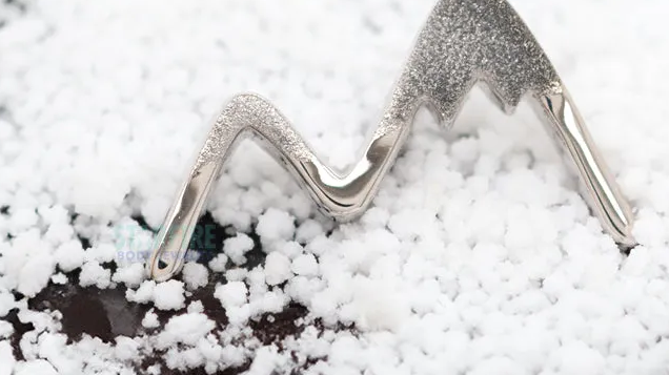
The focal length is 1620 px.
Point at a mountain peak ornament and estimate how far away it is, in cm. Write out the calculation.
Position in the image: (430, 83)
Opposite edges: (178, 192), (556, 75)
Span in the image = √((556 − 178)² + (192 − 75)²) = 396 px
True span ≈ 2.6 cm
Distance = focal length × true span ÷ span in the image = 1620 × 2.6 ÷ 396 = 10.6 cm
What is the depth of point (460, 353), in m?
0.100
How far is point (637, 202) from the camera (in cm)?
10.7
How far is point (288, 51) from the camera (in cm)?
11.6
